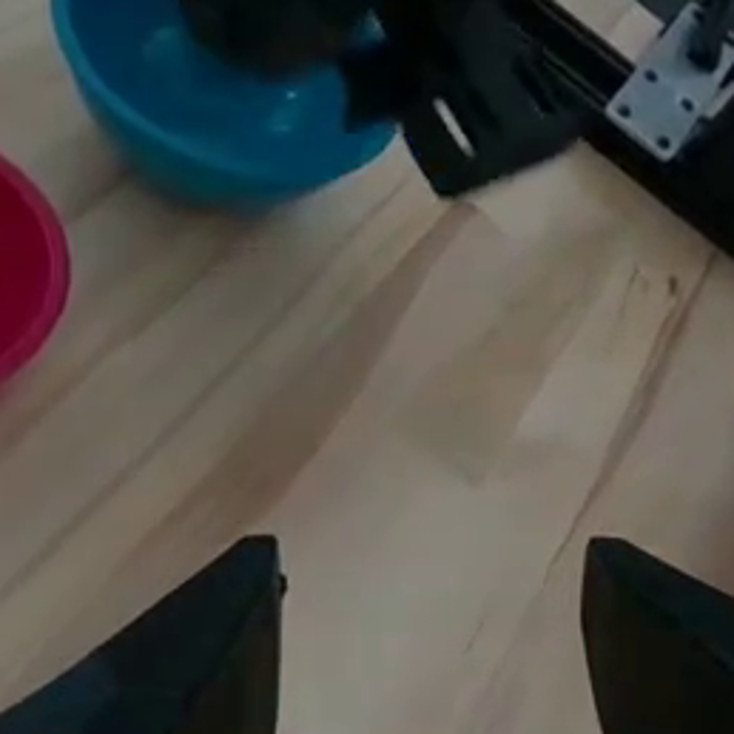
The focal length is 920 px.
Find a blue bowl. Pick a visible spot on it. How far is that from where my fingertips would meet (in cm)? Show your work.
Where the fingertips would meet: at (453, 587), depth ≈ 11.0 cm
Blue bowl: at (237, 137), depth ≈ 39.5 cm
Forward = object depth − fingertip depth = 39.5 − 11.0 = 28.5 cm
Right of the fingertips ≈ -6.6 cm
Down from the fingertips ≈ -14.3 cm
Total distance = √(forward² + right² + down²) = √(28.5² + (-6.6)² + (-14.3)²) = 32.6 cm
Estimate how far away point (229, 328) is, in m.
0.399
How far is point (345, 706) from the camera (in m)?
0.338
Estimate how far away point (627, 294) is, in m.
0.514
